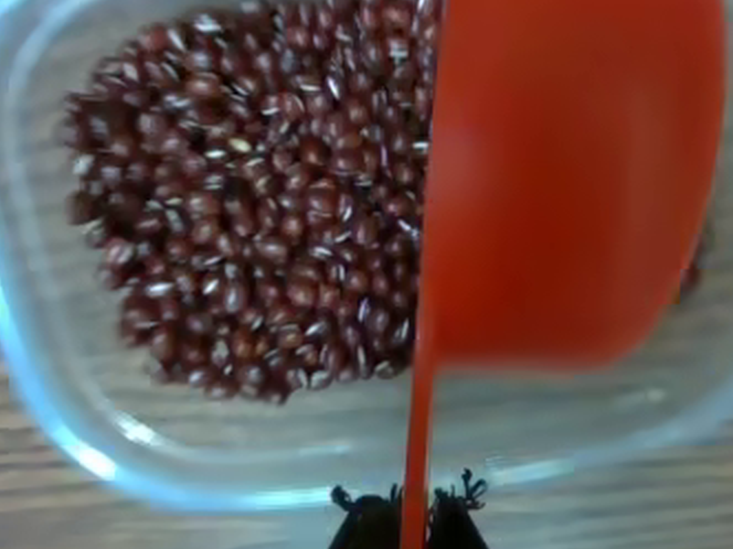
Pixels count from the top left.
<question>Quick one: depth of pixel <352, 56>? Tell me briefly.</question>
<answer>The camera is 16.5cm from pixel <352, 56>.</answer>
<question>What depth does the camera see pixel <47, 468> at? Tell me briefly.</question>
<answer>Roughly 24.0cm.</answer>
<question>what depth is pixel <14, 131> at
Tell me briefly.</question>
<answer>Maybe 21.3cm.</answer>
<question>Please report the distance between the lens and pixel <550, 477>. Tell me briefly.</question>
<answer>21.8cm.</answer>
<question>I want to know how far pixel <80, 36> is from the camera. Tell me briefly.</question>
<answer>I'd say 20.4cm.</answer>
